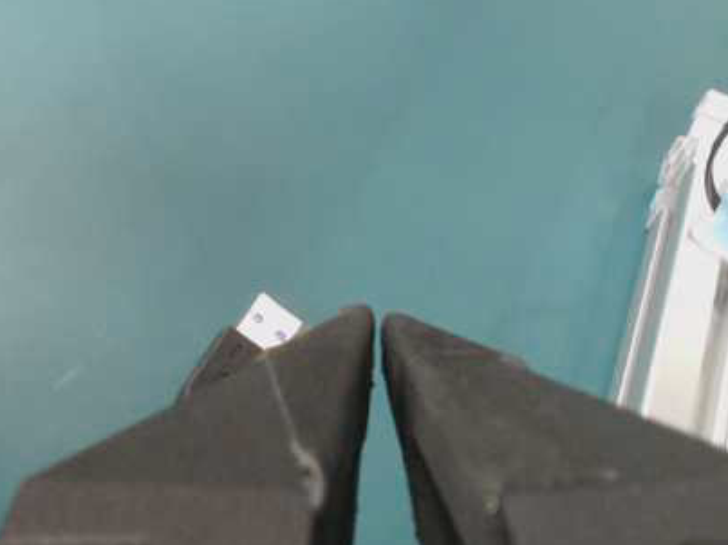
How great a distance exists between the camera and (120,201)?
0.278 m

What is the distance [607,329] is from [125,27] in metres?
0.149

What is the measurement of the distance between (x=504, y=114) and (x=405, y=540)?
134 mm

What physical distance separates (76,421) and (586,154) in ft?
0.522

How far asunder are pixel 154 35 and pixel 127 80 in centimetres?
1.9

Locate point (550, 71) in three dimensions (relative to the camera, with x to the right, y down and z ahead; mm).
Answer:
(54, -58, 342)

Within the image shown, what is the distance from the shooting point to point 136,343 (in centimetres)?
25.6

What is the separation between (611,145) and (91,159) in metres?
0.142

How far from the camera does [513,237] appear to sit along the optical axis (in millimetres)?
300

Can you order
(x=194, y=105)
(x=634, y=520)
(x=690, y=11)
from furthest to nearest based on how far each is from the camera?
(x=690, y=11) > (x=194, y=105) > (x=634, y=520)

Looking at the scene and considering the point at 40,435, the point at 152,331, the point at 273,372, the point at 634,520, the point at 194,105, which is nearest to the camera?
the point at 634,520

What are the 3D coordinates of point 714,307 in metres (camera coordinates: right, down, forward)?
(0.080, 0.008, 0.268)

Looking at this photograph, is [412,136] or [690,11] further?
[690,11]

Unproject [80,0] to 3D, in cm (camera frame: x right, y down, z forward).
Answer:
(-7.6, -7.3, 31.6)

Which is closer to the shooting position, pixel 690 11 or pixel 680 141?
pixel 680 141

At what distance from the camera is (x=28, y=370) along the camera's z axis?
24.6 cm

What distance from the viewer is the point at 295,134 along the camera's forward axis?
304 millimetres

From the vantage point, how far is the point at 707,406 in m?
0.250

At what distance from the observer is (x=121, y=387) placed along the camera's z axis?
0.248 m

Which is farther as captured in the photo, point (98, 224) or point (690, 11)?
point (690, 11)

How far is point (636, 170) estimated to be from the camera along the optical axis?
0.325 metres

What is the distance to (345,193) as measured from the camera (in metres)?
0.296

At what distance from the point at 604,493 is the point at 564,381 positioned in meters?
0.028
